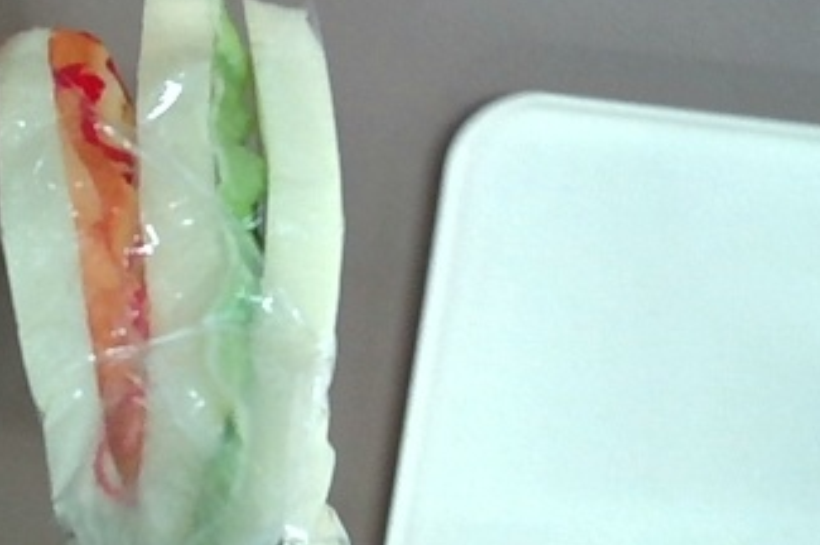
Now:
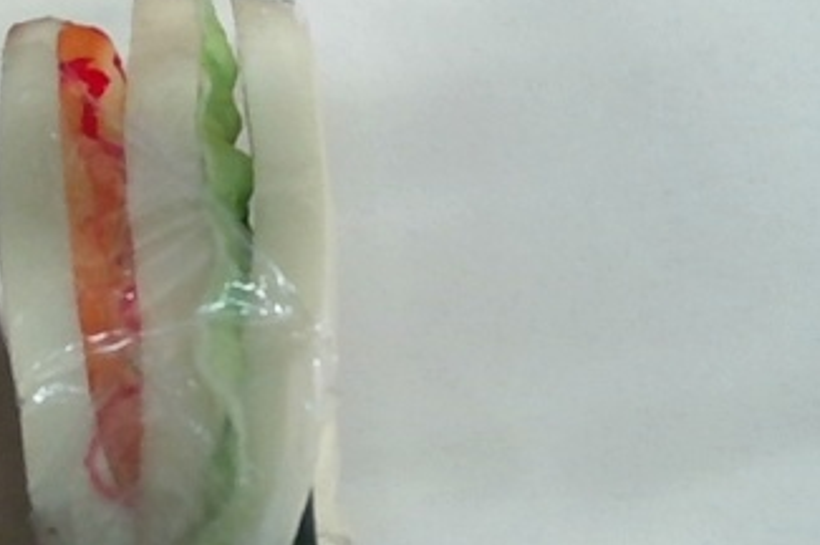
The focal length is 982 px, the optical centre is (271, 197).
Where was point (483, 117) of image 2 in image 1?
[757, 340]
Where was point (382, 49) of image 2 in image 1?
[714, 280]
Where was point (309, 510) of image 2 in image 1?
on the gripper
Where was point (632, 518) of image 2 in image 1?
out of view
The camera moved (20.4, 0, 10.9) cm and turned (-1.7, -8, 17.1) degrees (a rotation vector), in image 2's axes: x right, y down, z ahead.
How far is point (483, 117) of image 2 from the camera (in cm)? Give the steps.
Same point in image 1: (757, 340)
Lens distortion: small
Without the rotation = (757, 340) rotated by (1.7, 8, -17.1) degrees = (958, 139)
Parallax in x = 958 - 483 = 475 px
Pixels from centre = 958 - 271 = 687 px
Depth = (focal length × move right - pixels from centre × move ahead) / parallax = (982 × 20.4 - 687 × 10.9) / 475 = (20032.8 - 7488.3) / 475 = 12544.5 / 475 = 26.4 cm
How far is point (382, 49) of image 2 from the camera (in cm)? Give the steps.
Same point in image 1: (714, 280)
Lens distortion: small
Without the rotation = (714, 280) rotated by (1.7, 8, -17.1) degrees = (890, 91)
Parallax in x = 890 - 382 = 508 px
Pixels from centre = 890 - 271 = 619 px
Depth = (focal length × move right - pixels from centre × move ahead) / parallax = (982 × 20.4 - 619 × 10.9) / 508 = (20032.8 - 6747.1) / 508 = 13285.7 / 508 = 26.2 cm
